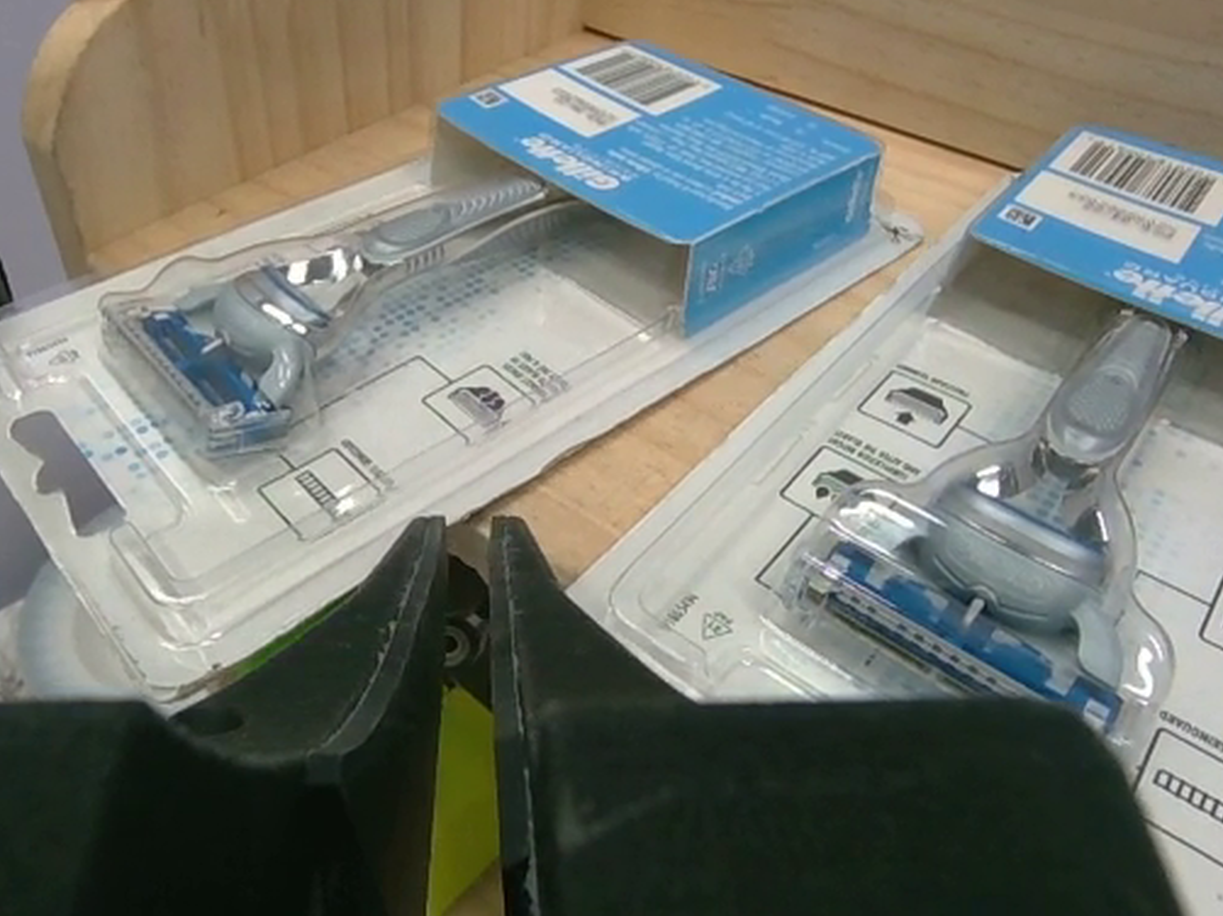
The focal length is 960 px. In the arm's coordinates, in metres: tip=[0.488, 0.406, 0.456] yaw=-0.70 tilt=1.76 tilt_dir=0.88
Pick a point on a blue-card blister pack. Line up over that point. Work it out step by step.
Blue-card blister pack: at (1012, 493)
Where the gripper would land: (466, 572)
Gap right in the picture ≈ 0.084 m
Gap up in the picture ≈ 0.001 m
Picture right, in the arm's axes = (cos(yaw), sin(yaw)) = (cos(-0.70), sin(-0.70)) = (0.765, -0.644)
Picture up, in the arm's axes = (-sin(yaw), cos(yaw)) = (0.644, 0.765)
Move = gap right × picture right + gap up × picture up = 0.084 × (0.765, -0.644) + 0.001 × (0.644, 0.765) = (0.065, -0.053) m
New position = tip + move = (0.488, 0.406) + (0.065, -0.053) = (0.553, 0.353) m
Distance to move = √(0.065² + (-0.053)²) = 0.084 m
Lined up to begin with (within 0.02 m)? 0.084 ≥ 0.02, so no
